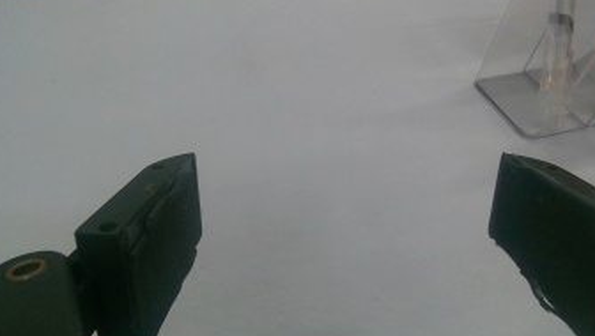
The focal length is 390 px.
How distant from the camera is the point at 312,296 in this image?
159mm

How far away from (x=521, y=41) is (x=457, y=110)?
0.051 meters

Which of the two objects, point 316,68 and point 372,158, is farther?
point 316,68

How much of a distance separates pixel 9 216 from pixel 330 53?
8.36 inches

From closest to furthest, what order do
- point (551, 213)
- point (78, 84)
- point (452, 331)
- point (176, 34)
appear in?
1. point (551, 213)
2. point (452, 331)
3. point (78, 84)
4. point (176, 34)

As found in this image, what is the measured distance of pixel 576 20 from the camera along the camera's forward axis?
0.627 feet

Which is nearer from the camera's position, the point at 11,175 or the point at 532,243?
the point at 532,243

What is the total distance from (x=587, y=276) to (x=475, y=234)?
0.113 m

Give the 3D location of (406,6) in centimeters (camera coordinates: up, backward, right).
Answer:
(13.9, -32.8, 9.4)

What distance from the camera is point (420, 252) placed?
17.4cm

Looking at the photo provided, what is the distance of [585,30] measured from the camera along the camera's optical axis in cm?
19.1

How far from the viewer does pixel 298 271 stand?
0.166 metres

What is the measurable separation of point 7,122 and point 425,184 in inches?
9.27

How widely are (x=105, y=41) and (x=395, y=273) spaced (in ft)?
0.829

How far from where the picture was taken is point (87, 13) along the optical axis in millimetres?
302

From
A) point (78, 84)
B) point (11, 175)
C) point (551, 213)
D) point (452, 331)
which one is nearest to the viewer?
point (551, 213)

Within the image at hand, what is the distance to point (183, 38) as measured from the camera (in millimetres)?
284

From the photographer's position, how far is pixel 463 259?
0.171m

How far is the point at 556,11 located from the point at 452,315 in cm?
16.3

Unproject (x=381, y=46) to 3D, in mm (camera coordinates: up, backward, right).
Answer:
(90, -284, 63)

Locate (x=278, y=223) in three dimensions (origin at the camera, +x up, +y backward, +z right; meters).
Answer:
(-0.026, -0.182, -0.009)

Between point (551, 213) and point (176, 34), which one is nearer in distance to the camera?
point (551, 213)

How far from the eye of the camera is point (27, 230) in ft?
0.578
